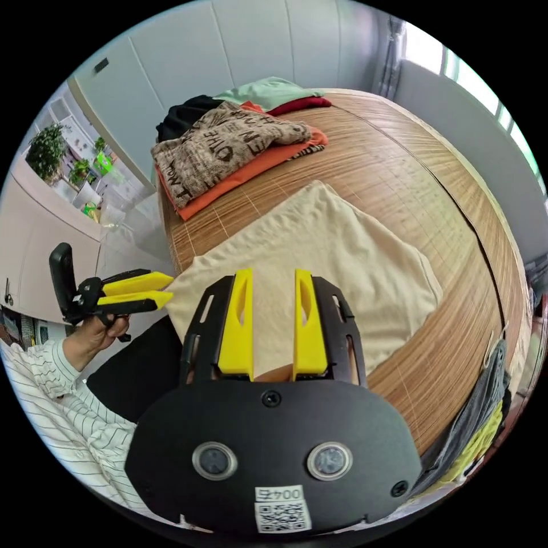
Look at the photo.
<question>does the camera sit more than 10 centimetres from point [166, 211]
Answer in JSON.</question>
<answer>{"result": true}</answer>
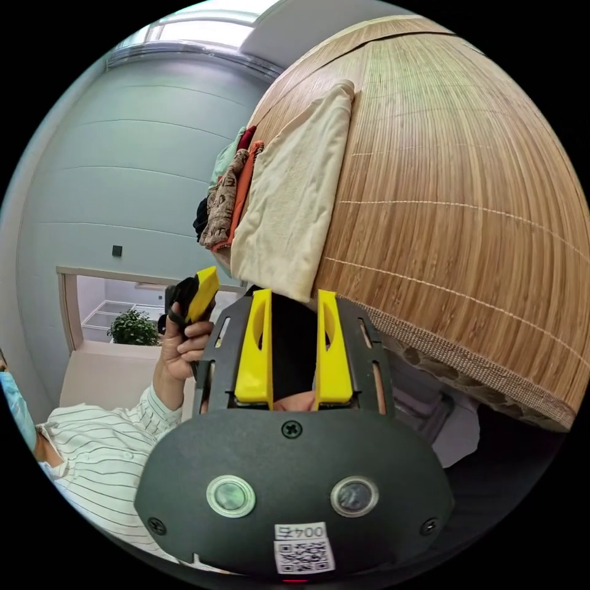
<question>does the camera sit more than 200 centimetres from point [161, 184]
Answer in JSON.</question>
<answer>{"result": false}</answer>
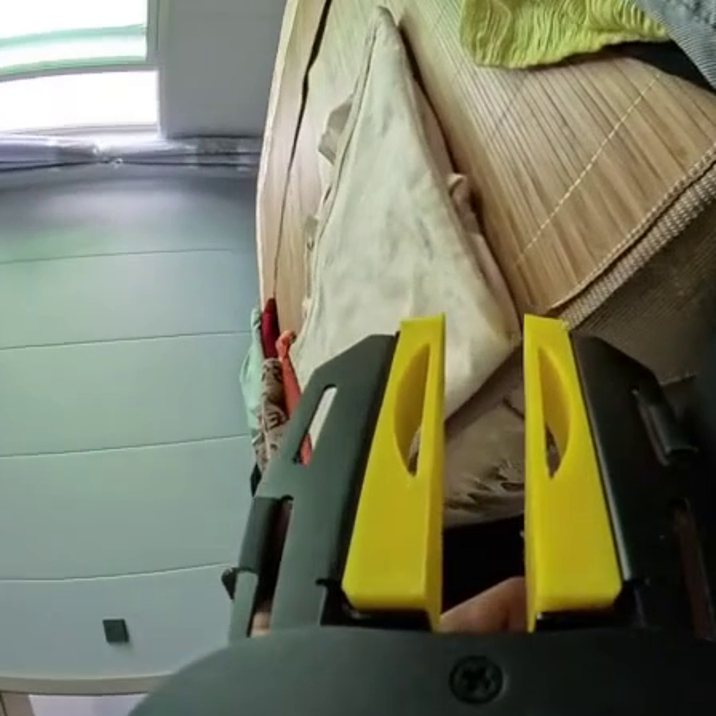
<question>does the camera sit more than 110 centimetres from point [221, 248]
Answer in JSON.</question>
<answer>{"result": true}</answer>
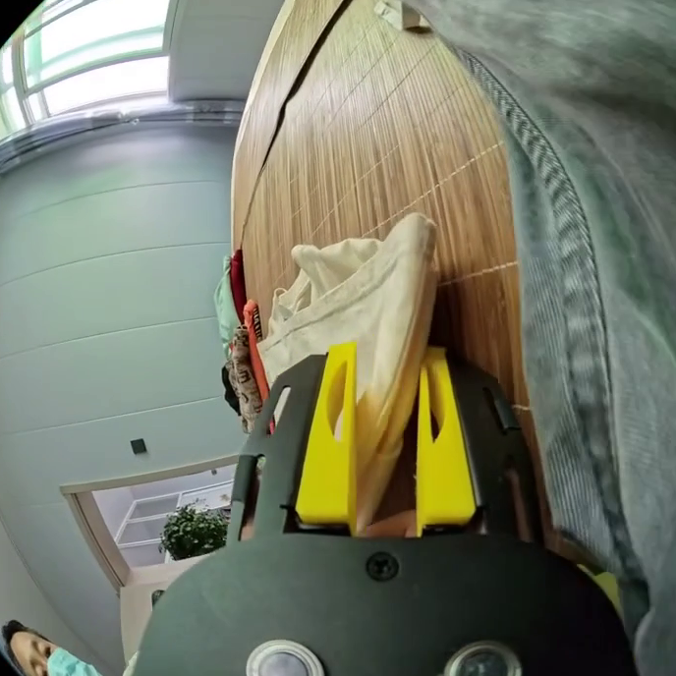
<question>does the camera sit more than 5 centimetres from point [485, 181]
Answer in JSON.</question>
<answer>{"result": true}</answer>
